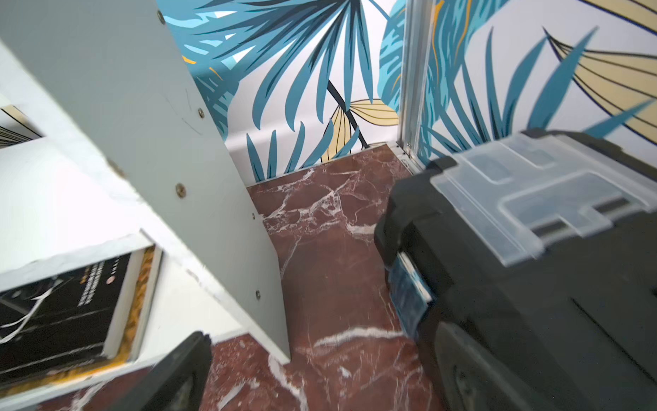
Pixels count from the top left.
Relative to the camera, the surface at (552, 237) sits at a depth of 15.3 centimetres.
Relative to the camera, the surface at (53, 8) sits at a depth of 8.3 centimetres.
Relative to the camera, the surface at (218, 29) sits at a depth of 36.1 centimetres.
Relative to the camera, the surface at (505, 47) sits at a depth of 29.6 centimetres.
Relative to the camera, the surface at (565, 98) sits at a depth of 25.1 centimetres.
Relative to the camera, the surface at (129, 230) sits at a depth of 12.0 centimetres.
